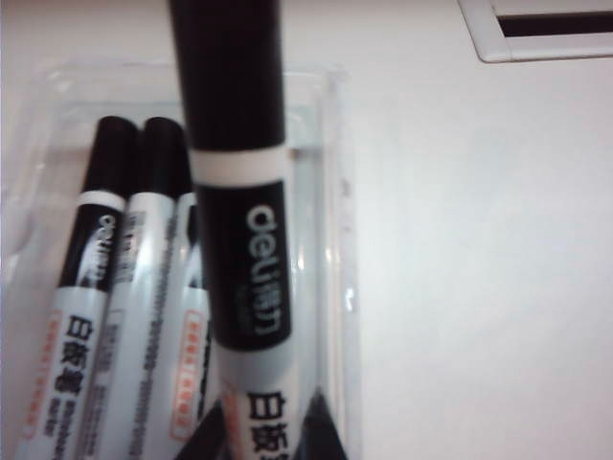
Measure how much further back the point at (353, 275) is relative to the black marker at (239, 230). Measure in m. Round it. 0.09 m
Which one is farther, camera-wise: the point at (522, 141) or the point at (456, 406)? The point at (522, 141)
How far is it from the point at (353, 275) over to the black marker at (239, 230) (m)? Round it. 0.09 m
